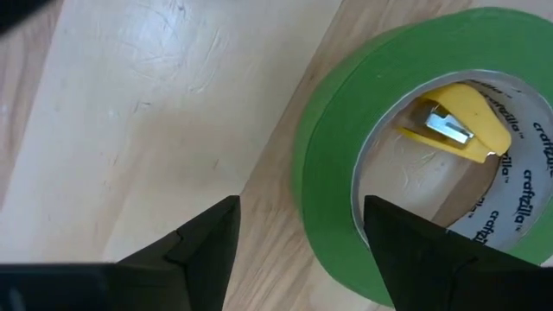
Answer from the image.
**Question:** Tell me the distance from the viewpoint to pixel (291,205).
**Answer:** 128 mm

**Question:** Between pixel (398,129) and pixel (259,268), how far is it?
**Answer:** 92 mm

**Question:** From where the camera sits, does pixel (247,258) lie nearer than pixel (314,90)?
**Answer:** no

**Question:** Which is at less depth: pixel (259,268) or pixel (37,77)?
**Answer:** pixel (37,77)

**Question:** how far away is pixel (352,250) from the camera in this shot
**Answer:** 109 mm

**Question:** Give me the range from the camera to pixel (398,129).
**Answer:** 119 mm

